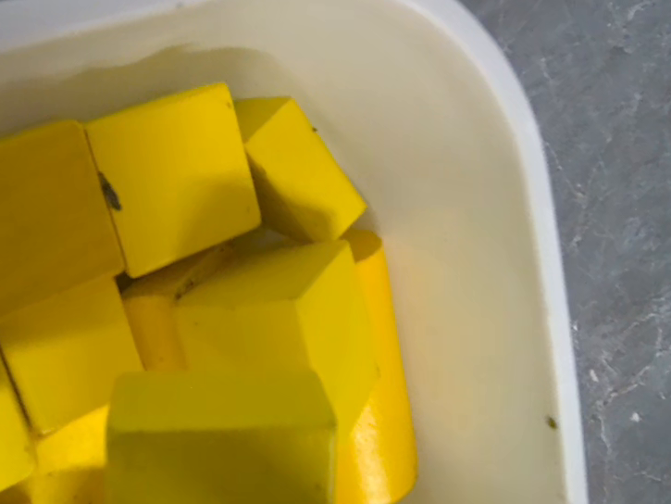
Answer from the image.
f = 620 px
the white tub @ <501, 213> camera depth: 127 millimeters
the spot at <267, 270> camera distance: 127 millimeters
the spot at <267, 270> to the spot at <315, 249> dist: 11 millimeters
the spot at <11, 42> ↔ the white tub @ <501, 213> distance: 92 millimeters
